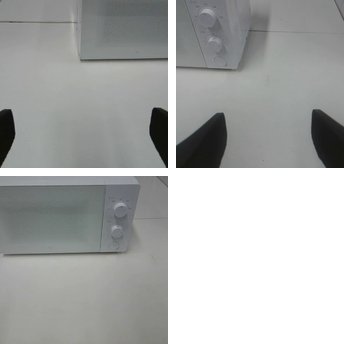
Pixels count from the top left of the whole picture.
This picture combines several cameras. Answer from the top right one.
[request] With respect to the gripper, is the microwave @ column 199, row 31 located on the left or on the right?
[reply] Left.
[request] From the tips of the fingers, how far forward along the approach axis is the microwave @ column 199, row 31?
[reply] 0.356 metres.
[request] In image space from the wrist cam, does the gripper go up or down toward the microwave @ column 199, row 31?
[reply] Up.
